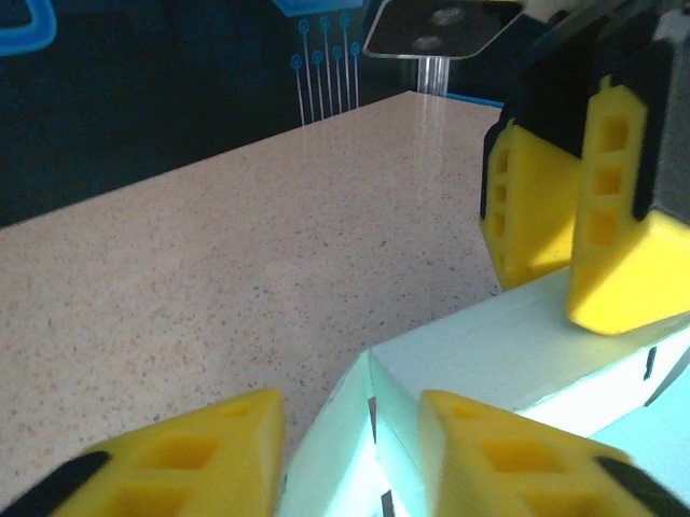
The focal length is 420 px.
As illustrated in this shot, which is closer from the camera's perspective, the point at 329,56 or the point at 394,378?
the point at 394,378

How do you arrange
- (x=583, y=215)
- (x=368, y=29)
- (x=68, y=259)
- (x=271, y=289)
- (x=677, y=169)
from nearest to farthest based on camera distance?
(x=677, y=169) → (x=583, y=215) → (x=368, y=29) → (x=271, y=289) → (x=68, y=259)

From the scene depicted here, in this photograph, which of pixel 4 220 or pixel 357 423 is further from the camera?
pixel 4 220

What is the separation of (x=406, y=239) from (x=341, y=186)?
4.60 inches

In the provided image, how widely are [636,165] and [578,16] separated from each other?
0.07m

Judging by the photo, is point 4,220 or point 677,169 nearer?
point 677,169

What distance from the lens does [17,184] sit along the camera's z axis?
1.278 ft

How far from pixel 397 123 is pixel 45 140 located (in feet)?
1.37

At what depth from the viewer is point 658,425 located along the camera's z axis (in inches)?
7.93

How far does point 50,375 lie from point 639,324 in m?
0.29

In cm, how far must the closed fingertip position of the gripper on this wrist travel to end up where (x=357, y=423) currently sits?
3.0

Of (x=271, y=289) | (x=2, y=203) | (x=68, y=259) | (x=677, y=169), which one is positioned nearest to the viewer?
(x=677, y=169)

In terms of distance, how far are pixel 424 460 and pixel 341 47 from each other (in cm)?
61.4

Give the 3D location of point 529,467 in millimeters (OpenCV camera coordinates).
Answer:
(31, 36, 70)

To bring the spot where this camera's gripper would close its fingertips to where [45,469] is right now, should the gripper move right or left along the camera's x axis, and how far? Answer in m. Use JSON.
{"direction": "left", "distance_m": 0.144}

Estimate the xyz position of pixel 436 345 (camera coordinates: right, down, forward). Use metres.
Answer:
(0.025, 0.024, 0.117)

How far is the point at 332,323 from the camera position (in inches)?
10.64

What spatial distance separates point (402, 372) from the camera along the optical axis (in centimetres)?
11.1

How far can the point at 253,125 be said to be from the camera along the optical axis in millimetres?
544

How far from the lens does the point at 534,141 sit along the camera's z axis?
149 mm

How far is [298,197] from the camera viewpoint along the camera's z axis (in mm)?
418

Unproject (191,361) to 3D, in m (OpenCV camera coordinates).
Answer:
(-0.091, 0.062, 0.249)

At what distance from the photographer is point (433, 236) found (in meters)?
0.35

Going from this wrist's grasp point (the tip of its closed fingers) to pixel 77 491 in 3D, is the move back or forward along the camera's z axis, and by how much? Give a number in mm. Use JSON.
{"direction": "back", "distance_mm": 38}

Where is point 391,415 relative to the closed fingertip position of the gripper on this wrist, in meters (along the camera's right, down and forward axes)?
(0.012, 0.009, 0.022)

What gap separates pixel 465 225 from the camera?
14.17 inches

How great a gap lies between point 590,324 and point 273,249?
0.26 metres
